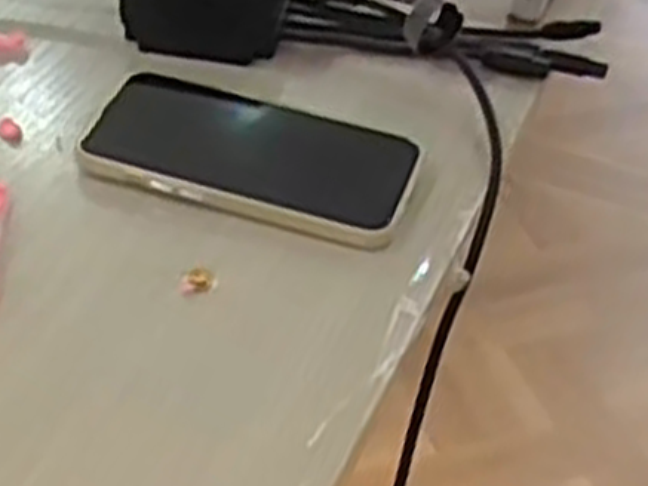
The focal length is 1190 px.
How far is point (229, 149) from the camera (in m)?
0.530
